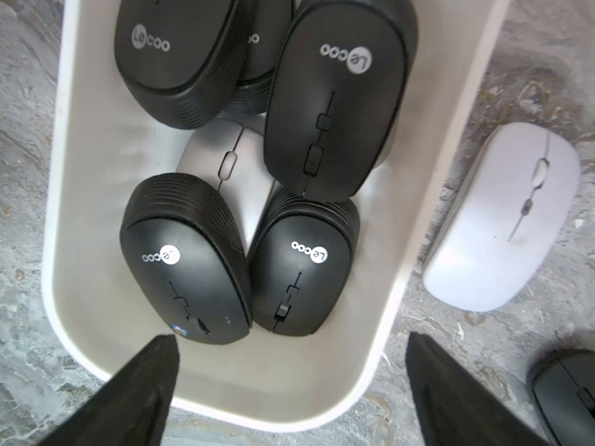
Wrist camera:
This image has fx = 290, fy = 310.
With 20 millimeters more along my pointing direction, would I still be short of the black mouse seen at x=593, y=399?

Yes.

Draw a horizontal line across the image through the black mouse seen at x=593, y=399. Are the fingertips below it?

No.

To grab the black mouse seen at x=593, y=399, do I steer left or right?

Pretty sure it's right.

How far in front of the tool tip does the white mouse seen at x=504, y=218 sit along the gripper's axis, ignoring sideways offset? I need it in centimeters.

Roughly 7.3 centimeters ahead of the tips.

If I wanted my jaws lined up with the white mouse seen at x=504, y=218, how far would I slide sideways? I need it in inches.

Roughly 4.6 inches right for the white mouse seen at x=504, y=218.

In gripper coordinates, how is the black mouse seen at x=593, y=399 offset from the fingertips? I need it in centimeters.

Using the gripper's own axes, the move from the fingertips to the black mouse seen at x=593, y=399 is 18.8 centimeters right, 10.6 centimeters down and 4.5 centimeters forward.

